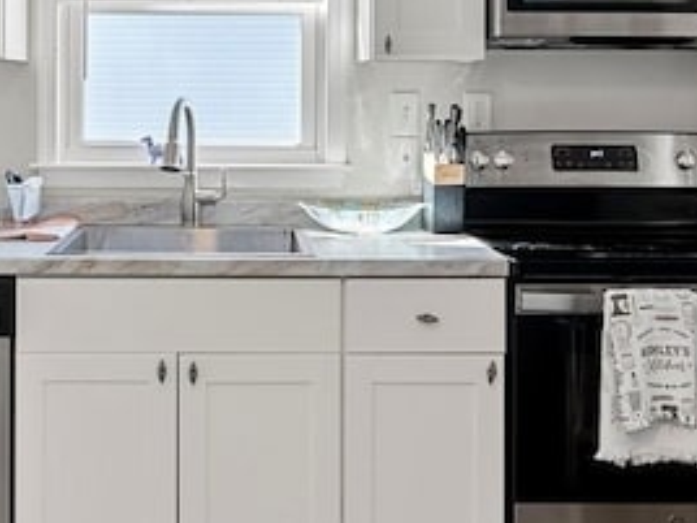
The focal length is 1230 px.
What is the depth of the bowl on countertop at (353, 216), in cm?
314.6
